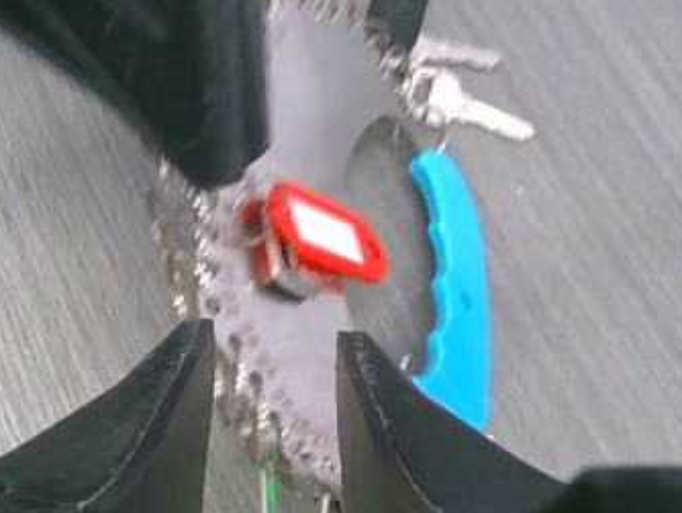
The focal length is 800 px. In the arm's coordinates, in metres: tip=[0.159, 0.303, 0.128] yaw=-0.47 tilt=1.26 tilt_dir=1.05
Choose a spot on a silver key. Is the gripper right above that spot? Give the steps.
Silver key: at (437, 52)
Going straight down, the gripper lands at: (250, 389)
Error right in the picture: about 0.079 m
Error up in the picture: about 0.153 m
Picture right, in the arm's axes = (cos(yaw), sin(yaw)) = (cos(-0.47), sin(-0.47)) = (0.892, -0.453)
Picture up, in the arm's axes = (-sin(yaw), cos(yaw)) = (0.453, 0.892)
Move = error right * picture right + error up * picture up = 0.079 * (0.892, -0.453) + 0.153 * (0.453, 0.892) = (0.140, 0.101) m
New position = tip + move = (0.159, 0.303) + (0.140, 0.101) = (0.299, 0.404) m
Length of the move = sqrt(0.140^2 + 0.101^2) = 0.173 m
Lined up (within 0.02 m)? 0.173 >= 0.02, so no
